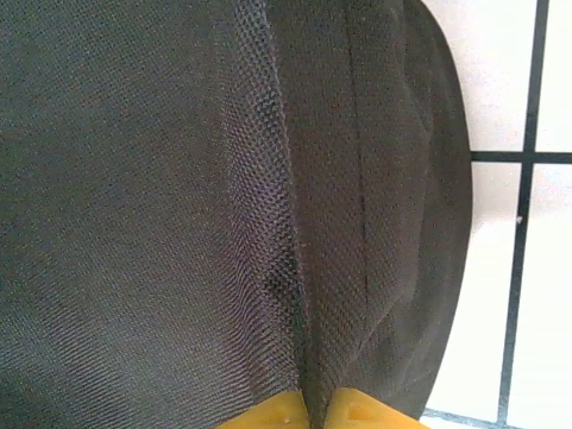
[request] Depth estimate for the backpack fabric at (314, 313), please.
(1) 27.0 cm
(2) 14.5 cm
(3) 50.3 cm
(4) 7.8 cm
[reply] (4)
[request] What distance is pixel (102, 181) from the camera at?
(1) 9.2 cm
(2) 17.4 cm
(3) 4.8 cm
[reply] (2)
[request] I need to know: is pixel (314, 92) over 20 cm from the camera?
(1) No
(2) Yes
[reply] (1)
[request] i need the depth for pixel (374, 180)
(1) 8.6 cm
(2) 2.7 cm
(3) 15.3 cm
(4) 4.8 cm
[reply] (1)
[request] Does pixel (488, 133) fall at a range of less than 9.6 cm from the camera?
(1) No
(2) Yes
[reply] (1)
